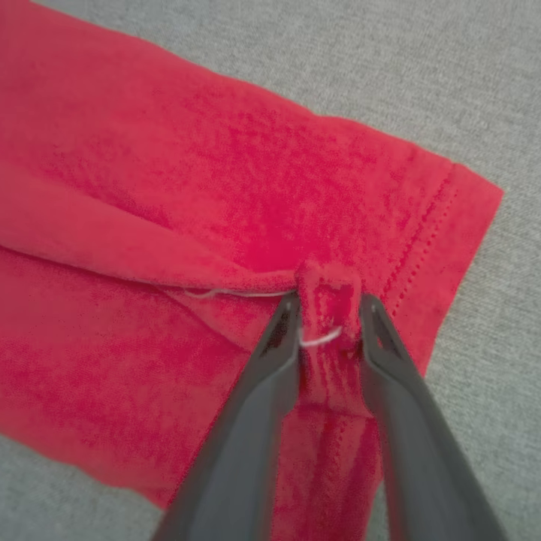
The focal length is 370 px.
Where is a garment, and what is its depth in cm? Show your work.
Pixel: (81, 181)
Endpoints: (36, 449), (184, 60)
Size in the image = √((184 - 36)² + (449 - 60)²) = 416 px
Actual size ≈ 13.7 cm
Depth = focal length · actual size / size in the image = 370 · 13.7 / 416 = 12.2 cm
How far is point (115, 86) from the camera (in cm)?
13.0
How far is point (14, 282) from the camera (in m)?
0.117
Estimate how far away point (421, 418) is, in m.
0.064
